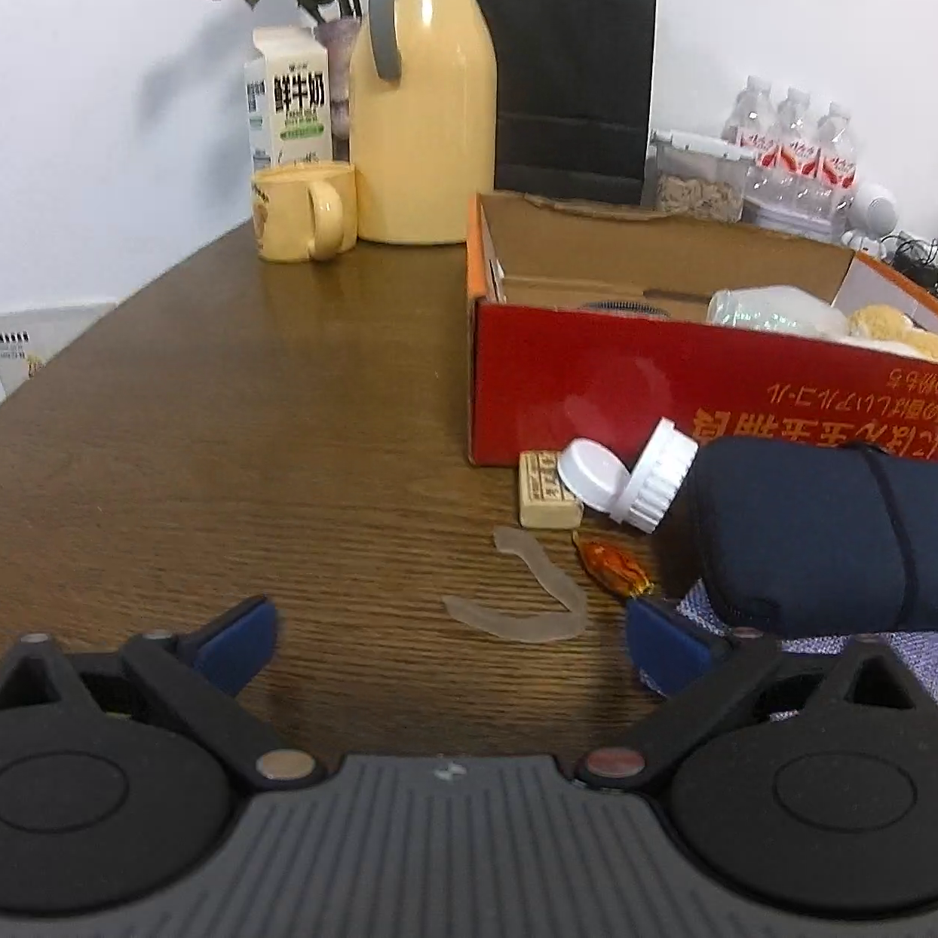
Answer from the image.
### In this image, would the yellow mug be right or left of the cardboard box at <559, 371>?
left

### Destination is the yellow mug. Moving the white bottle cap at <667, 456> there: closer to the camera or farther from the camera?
farther

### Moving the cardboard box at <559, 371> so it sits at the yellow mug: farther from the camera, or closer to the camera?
farther

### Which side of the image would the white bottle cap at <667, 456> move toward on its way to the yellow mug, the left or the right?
left

